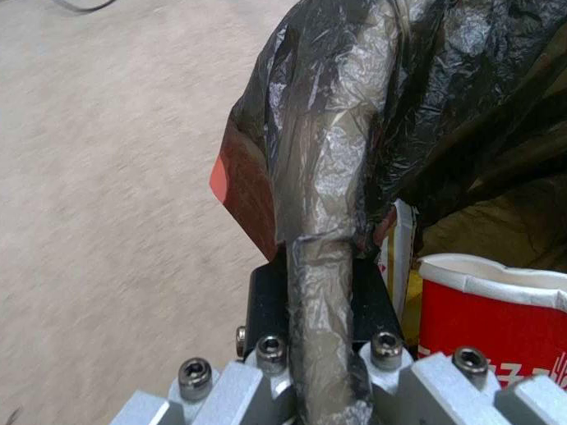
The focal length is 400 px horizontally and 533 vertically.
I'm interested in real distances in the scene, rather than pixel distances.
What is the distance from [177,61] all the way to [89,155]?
0.259 m

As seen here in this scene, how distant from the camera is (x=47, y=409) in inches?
18.33

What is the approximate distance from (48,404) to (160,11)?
2.408 feet

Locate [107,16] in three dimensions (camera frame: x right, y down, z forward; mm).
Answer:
(-427, -355, 960)

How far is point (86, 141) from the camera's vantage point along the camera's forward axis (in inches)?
29.73

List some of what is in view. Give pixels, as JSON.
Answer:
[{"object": "red-and-white paper cup", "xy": [541, 344]}]

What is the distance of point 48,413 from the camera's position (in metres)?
0.463

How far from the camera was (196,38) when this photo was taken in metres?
0.915

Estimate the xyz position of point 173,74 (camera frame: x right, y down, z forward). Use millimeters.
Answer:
(-238, -224, 861)

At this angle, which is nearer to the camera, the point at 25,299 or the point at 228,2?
the point at 25,299

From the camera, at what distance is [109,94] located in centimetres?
82.2

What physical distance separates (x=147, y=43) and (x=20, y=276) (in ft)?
1.611

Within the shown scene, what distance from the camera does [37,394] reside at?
18.79 inches

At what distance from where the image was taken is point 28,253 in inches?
24.08

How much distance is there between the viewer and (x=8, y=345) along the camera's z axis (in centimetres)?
51.8

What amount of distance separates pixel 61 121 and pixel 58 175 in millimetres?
123
